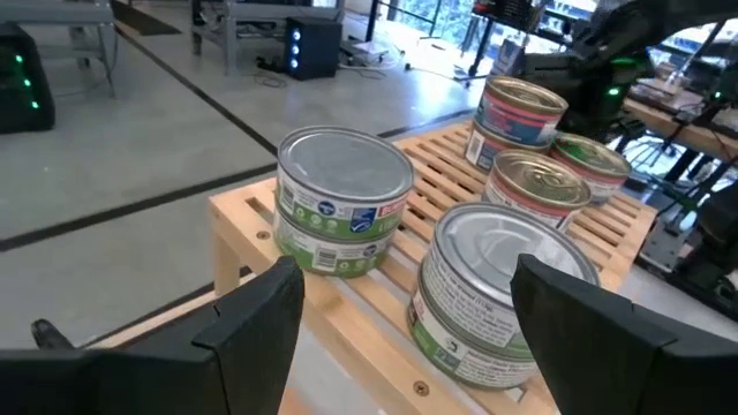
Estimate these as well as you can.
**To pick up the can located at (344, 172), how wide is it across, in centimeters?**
7.8 cm

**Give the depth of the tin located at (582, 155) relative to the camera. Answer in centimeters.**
39.5 cm

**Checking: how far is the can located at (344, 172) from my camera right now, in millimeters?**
222 mm

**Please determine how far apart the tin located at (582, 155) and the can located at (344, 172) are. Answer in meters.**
0.299 m

